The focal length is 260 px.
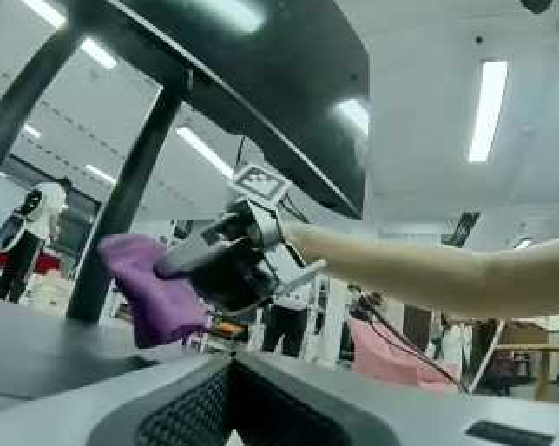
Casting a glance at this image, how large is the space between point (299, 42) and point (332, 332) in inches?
142.19

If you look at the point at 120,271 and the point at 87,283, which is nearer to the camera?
the point at 120,271

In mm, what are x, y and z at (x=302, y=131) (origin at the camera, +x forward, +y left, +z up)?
(534, -52, 189)

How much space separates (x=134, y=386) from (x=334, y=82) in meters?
0.776

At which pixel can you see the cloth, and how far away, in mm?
(139, 282), 232 mm

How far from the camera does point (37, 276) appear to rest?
240.4 centimetres

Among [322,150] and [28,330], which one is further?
[322,150]

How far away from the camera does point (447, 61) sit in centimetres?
194.5

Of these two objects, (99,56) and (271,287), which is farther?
(99,56)

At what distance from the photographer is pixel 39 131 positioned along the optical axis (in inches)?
130.19

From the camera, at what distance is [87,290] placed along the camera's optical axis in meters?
0.301

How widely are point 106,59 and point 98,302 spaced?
251.1 cm

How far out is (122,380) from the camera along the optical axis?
0.225 feet

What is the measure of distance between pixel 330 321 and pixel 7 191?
5926mm

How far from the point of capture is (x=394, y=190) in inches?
154.62

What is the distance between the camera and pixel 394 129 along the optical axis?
9.318ft

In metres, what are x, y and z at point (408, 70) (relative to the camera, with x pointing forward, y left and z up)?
(2.134, -1.199, 1.346)

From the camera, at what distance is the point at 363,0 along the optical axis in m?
1.640
